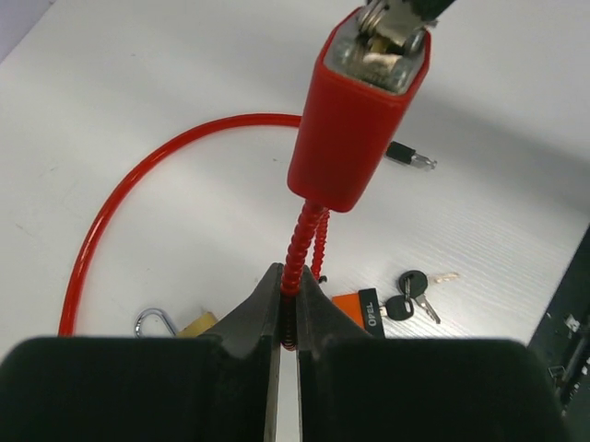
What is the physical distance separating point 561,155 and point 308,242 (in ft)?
1.199

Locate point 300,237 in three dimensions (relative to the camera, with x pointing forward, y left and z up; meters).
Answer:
(0.095, -0.001, -0.003)

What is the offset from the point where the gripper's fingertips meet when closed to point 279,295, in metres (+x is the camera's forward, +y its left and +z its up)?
(-0.041, 0.001, -0.002)

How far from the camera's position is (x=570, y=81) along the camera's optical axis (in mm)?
364

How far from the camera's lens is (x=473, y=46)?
1.275 feet

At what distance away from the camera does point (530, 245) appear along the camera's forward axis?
0.329 m

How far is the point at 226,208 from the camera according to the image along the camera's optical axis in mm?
380

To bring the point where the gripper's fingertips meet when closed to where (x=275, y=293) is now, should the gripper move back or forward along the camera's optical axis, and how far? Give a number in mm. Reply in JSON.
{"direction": "back", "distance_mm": 42}

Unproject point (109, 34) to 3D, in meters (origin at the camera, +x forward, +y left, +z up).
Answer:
(0.466, 0.248, 0.252)

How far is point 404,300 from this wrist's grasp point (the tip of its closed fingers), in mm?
201

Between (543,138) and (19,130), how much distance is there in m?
0.603

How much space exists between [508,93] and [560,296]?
0.209 m

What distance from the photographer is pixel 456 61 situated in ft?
1.269

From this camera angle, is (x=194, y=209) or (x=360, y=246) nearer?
(x=360, y=246)

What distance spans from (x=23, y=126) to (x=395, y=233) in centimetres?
47.0

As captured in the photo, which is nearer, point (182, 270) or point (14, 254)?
point (182, 270)

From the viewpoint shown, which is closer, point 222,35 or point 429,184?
point 429,184

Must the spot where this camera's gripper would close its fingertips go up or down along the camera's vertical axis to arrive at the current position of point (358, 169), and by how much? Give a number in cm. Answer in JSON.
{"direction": "up", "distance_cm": 3.0}

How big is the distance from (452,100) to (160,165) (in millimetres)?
326

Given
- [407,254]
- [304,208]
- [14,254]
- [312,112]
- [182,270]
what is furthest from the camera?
[14,254]

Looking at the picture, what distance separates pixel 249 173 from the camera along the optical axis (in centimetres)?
38.7

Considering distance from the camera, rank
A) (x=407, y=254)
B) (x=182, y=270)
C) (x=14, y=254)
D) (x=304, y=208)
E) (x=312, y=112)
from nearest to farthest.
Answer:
(x=312, y=112) → (x=304, y=208) → (x=407, y=254) → (x=182, y=270) → (x=14, y=254)

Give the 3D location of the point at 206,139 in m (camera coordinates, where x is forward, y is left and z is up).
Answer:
(0.405, 0.103, 0.098)

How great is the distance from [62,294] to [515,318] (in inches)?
17.80

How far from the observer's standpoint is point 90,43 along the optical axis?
18.36 inches

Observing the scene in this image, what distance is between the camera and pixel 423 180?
0.358m

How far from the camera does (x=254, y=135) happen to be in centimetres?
39.7
